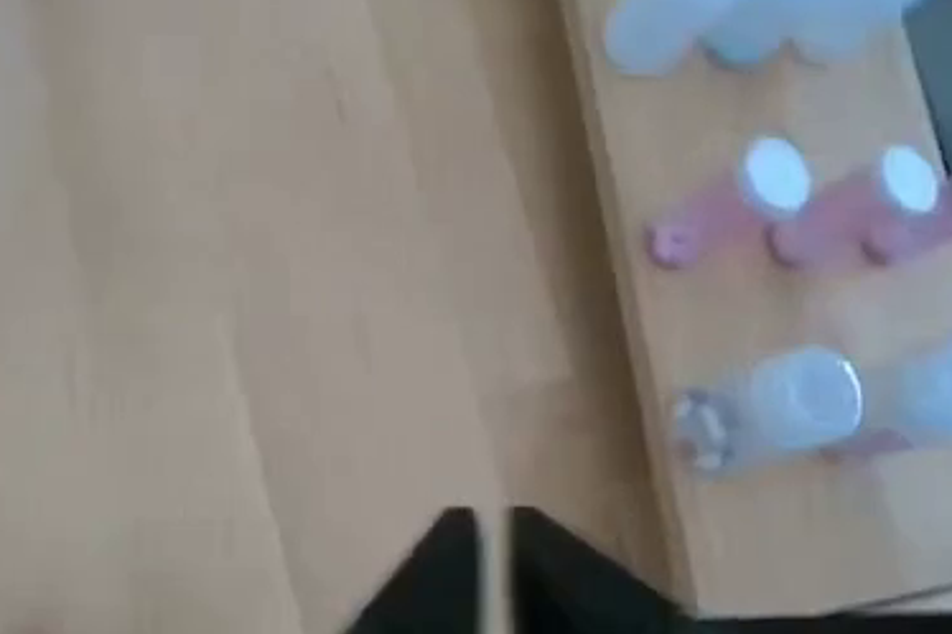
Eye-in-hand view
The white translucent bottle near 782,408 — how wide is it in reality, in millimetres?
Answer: 32
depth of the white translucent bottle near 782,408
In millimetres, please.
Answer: 268
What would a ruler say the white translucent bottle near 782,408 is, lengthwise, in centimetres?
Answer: 6.7
